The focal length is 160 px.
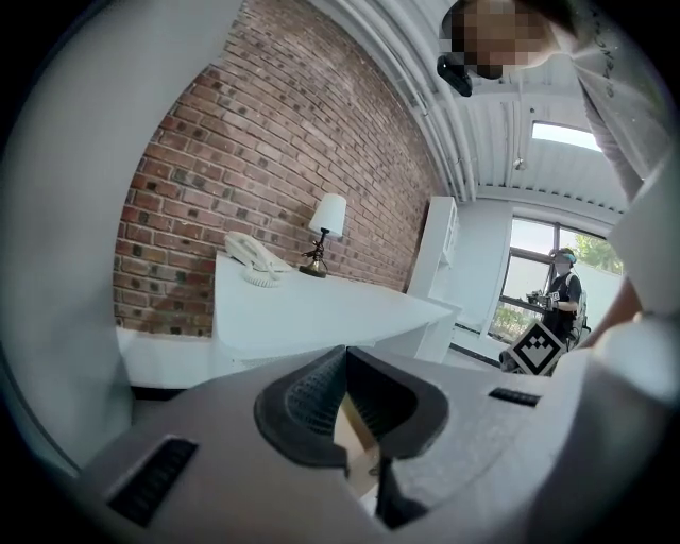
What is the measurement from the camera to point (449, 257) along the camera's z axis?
185.2 centimetres

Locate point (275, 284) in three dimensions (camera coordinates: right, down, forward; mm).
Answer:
(-142, 31, 329)

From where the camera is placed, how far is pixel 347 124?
0.762 meters

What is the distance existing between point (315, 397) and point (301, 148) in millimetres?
879

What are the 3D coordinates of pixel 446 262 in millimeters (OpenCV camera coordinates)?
(1377, -90, 1888)

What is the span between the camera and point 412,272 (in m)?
1.828

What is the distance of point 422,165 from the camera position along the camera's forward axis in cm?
147.0

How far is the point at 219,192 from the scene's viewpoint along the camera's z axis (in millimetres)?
482

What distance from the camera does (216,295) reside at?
0.182m

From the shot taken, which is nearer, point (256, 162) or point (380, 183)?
point (256, 162)

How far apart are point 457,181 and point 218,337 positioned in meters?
2.915

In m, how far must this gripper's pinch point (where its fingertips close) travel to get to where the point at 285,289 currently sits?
0.264

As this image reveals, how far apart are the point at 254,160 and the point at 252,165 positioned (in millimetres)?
20

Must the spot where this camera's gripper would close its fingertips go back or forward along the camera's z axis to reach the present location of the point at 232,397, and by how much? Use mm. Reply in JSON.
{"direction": "back", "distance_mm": 61}

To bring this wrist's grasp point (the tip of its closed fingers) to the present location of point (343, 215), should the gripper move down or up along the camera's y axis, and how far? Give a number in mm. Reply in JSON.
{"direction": "up", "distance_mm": 305}

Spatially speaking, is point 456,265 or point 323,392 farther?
point 456,265

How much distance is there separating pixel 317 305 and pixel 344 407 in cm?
28.6

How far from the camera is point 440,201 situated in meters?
1.554

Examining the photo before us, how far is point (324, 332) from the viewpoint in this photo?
0.198 meters

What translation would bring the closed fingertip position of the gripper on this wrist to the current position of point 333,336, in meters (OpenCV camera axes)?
(-0.019, 0.030, 0.082)

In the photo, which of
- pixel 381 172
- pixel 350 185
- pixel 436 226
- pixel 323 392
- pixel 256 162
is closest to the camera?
pixel 323 392

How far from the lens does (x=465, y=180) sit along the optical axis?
6.354 ft

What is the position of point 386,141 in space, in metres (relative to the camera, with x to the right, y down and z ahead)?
(0.338, -0.979, 1.010)

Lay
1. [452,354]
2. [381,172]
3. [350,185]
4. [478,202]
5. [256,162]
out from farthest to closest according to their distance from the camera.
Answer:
[478,202] > [452,354] > [381,172] > [350,185] > [256,162]

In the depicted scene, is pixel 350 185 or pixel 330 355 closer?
pixel 330 355

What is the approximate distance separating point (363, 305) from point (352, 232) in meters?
0.664

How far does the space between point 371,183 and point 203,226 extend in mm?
991
